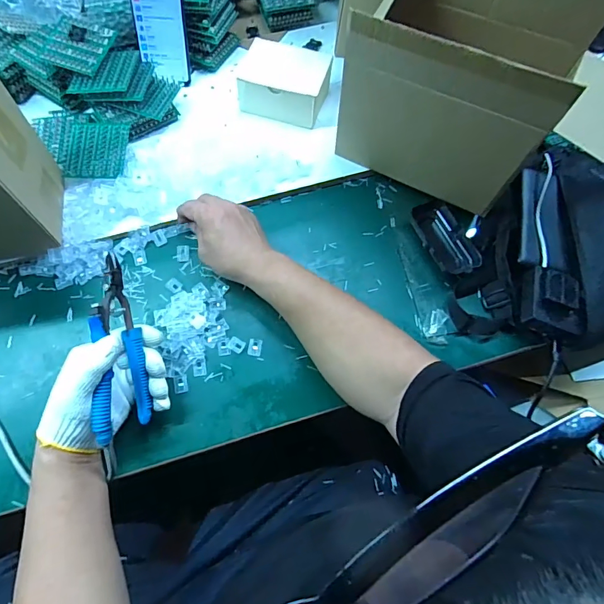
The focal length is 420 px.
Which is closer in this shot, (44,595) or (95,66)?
(44,595)

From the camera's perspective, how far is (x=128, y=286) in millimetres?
530

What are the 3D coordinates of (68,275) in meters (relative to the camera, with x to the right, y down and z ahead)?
(-0.307, -0.035, 0.524)

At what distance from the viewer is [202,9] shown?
1.905ft

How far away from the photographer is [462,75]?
0.414 m

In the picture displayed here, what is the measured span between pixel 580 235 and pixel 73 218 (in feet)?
2.153

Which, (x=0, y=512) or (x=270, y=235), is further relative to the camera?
(x=270, y=235)

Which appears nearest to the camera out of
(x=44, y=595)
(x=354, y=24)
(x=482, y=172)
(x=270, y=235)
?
(x=44, y=595)

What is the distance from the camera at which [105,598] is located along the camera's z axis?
1.236 feet

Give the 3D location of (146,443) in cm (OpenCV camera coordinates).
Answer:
(-17.7, 16.0, 47.1)

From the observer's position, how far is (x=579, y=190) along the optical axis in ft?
1.905

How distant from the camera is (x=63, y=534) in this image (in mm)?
380

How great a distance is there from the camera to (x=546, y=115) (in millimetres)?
404

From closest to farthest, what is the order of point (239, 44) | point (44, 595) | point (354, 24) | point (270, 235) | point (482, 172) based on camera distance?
point (44, 595) → point (354, 24) → point (482, 172) → point (270, 235) → point (239, 44)

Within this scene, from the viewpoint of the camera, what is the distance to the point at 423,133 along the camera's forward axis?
516 millimetres

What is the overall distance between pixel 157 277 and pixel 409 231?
1.139ft

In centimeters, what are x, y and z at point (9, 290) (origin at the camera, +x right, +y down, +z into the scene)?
(-38.3, -1.5, 51.6)

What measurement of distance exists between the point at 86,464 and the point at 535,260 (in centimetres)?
57.3

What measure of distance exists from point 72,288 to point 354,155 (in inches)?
16.69

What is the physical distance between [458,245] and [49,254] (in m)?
0.541

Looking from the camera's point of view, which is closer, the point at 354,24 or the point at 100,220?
the point at 354,24

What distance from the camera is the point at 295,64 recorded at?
0.600 metres

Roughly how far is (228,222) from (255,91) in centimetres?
23.1
